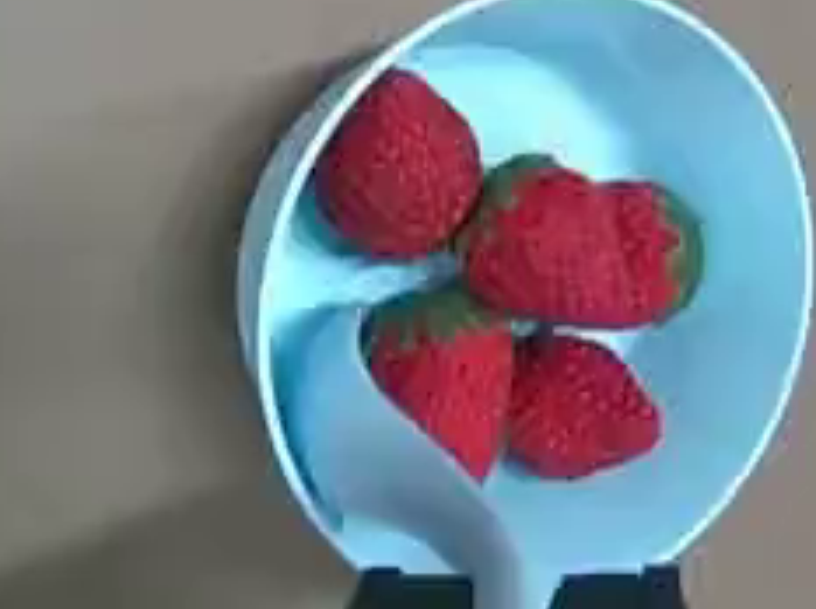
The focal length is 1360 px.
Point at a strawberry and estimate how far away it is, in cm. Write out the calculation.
Position in the image: (551, 246)
Edge pixels: (561, 324), (589, 180)
Span in the image = sqrt((589 - 561)^2 + (324 - 180)^2) = 147 px
Real span: about 2.8 cm
Depth = focal length * real span / span in the image = 1360 * 2.8 / 147 = 25.9 cm
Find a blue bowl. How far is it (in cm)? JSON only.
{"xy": [775, 355], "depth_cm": 28.7}
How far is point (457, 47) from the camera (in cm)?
27.1
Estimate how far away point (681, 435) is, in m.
0.289
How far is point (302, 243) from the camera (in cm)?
25.2
